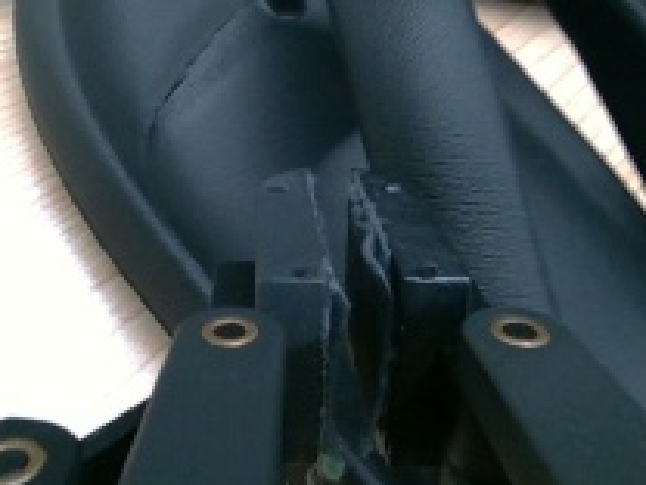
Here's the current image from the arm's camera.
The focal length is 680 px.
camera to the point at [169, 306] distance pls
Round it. approximately 14 cm
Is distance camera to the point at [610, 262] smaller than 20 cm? yes
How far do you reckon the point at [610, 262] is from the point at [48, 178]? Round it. approximately 13 cm
